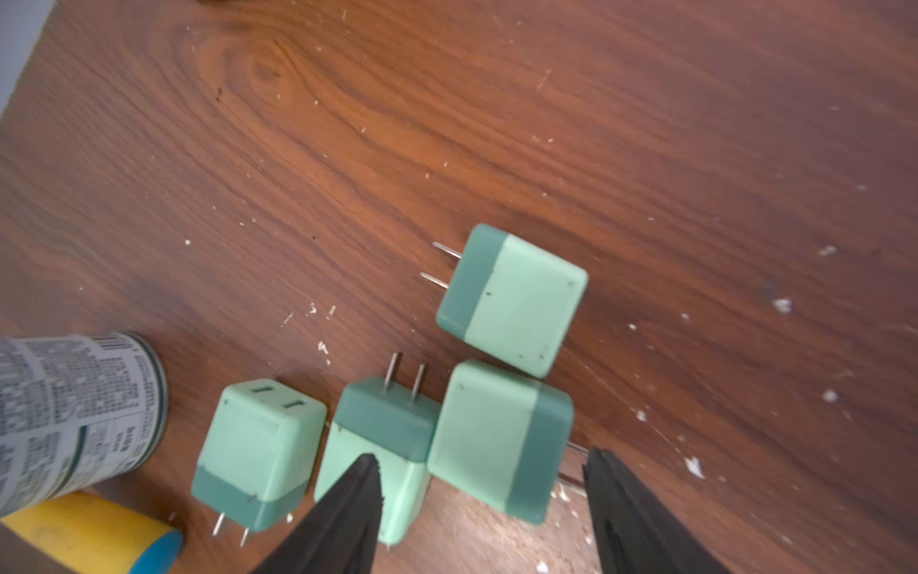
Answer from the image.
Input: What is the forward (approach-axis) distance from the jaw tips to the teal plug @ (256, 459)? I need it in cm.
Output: 3 centimeters
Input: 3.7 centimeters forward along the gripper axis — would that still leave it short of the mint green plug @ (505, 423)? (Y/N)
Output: N
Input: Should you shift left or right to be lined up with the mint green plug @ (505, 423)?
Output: Right
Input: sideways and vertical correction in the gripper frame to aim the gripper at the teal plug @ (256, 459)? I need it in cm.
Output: Left by 9 centimeters, down by 3 centimeters
